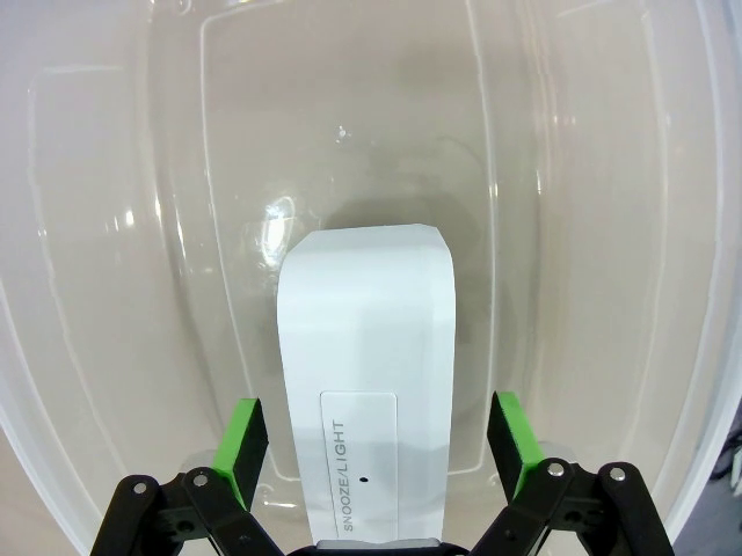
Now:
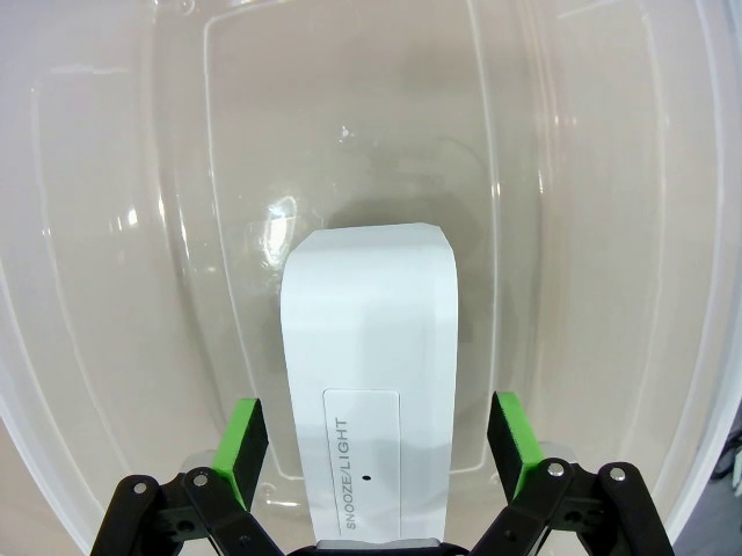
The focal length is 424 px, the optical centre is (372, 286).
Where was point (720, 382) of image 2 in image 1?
[720, 383]
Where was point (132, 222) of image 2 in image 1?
[129, 223]
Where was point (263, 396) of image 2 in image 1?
[262, 397]
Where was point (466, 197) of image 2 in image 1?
[465, 197]
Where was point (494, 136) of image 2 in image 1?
[493, 136]
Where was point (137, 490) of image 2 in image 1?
on the gripper
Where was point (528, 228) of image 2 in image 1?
[526, 229]
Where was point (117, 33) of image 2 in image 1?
[113, 32]
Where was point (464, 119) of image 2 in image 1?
[462, 119]
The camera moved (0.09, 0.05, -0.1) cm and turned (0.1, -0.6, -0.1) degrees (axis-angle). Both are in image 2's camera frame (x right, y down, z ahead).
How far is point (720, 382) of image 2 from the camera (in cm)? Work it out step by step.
Same point in image 1: (720, 383)
Lens distortion: too large to triangulate
Estimated depth ≈ 8.4 cm
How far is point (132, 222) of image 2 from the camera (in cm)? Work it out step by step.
Same point in image 1: (129, 223)
Lens distortion: too large to triangulate
Estimated depth ≈ 17.4 cm
